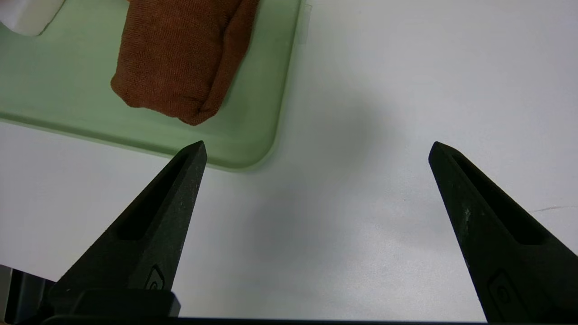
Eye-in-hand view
What depth would a depth sensor at the camera report for pixel (91,16) in cm?
=> 25.9 centimetres
how far apart pixel (385,30) and pixel (500,70)
I need it in cm.
=> 8.5 centimetres
In three-dimensional space, how far apart are pixel (91,16) and pixel (486,211) in cm?
=> 32.8 centimetres
Given pixel (226,133) and pixel (486,211), return the one farther from the camera.
=> pixel (226,133)
distance from camera to pixel (500,70) in cm?
=> 20.6 centimetres
Measure pixel (226,133) to pixel (303,285), straight line. I need it in cm.
=> 13.7 centimetres
Could you estimate how far pixel (385,30) is from the camera in cm?
=> 21.9 centimetres
